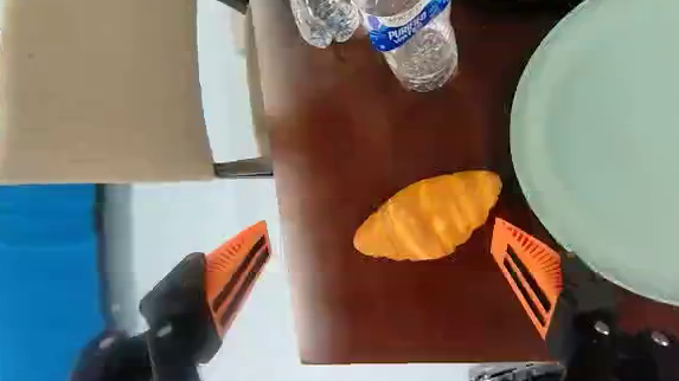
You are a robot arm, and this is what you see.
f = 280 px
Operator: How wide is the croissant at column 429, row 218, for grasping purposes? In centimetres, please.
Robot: around 6.6 centimetres
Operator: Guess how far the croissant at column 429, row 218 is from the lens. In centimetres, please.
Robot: around 22.8 centimetres
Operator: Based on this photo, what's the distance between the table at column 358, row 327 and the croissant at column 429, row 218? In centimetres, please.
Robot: around 14.6 centimetres
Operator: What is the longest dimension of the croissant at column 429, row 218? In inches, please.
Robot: around 5.1 inches
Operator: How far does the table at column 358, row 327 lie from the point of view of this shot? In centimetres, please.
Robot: around 28.4 centimetres
